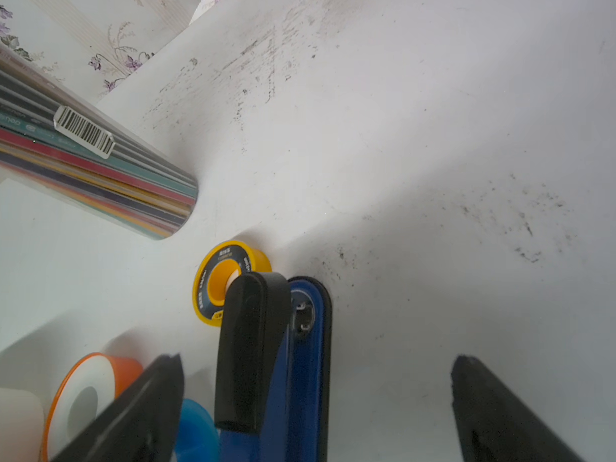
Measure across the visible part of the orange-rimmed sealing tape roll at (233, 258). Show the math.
Physical span ≈ 5.6 cm
Edges: (195, 310), (253, 247)
Apparent span = sqrt((253 - 195)^2 + (310 - 247)^2) = 86 px
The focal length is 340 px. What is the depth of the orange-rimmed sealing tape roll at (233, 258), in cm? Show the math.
Distance = focal length * physical span / apparent span = 340 * 5.6 / 86 = 22.1 cm
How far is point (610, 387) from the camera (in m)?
0.134
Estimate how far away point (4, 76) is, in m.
0.194
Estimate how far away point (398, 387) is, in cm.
16.9
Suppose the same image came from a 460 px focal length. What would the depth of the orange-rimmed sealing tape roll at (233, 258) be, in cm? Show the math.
Distance = focal length * physical span / apparent span = 460 * 5.6 / 86 = 30.0 cm
